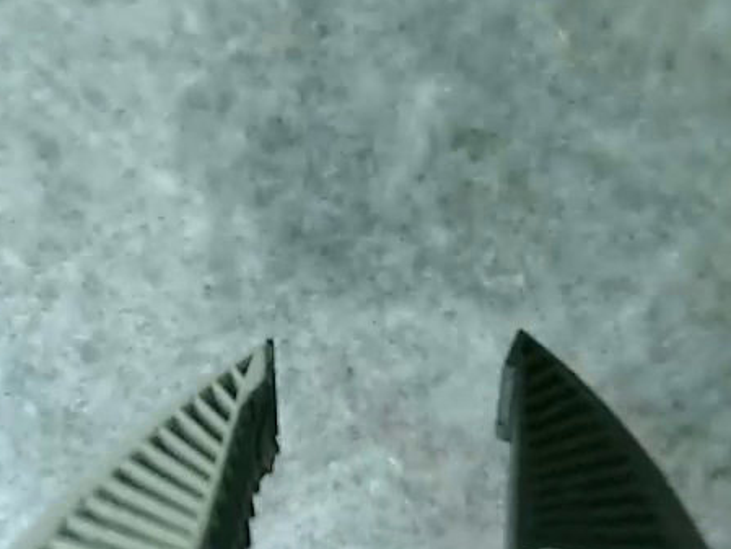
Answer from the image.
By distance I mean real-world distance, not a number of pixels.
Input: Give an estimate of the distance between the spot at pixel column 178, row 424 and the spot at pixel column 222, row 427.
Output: 0.6 centimetres
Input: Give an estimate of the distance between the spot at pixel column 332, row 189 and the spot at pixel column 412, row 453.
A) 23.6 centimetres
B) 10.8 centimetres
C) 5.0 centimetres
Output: C) 5.0 centimetres
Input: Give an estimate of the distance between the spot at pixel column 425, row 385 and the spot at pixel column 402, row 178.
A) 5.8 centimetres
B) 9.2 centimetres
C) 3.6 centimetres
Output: C) 3.6 centimetres
